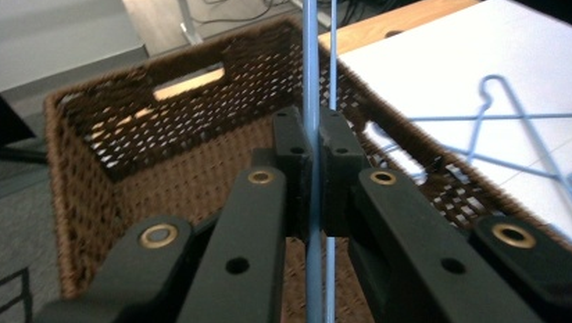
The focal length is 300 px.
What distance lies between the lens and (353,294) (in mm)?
267

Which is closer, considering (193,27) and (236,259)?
(236,259)

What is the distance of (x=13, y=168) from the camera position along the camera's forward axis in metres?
1.19

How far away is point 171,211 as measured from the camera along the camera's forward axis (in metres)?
0.32

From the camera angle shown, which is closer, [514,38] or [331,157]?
[331,157]

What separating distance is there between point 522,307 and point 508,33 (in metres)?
0.65

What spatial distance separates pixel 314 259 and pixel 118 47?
1764 millimetres

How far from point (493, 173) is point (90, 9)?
1651 millimetres

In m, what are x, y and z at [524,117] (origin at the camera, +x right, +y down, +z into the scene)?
(0.319, -0.060, 0.402)

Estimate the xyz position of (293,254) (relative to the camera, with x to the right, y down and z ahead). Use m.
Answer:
(0.007, 0.088, 0.287)

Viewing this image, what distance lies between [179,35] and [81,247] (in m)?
1.80

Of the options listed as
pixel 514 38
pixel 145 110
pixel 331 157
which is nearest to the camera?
pixel 331 157

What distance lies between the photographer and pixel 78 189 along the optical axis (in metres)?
0.25

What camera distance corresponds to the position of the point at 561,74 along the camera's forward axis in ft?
1.50

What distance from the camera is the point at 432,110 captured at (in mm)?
414

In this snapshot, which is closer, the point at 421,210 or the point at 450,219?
the point at 421,210

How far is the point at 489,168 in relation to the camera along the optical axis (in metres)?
0.35

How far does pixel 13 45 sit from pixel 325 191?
173.5cm

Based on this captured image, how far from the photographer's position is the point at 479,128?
391 millimetres

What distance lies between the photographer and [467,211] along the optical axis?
0.23 meters

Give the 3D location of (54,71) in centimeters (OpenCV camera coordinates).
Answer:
(-110.2, -43.0, 141.6)

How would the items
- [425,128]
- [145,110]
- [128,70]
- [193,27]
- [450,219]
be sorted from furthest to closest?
[193,27] > [425,128] > [145,110] > [128,70] > [450,219]

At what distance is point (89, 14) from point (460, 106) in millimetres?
1583
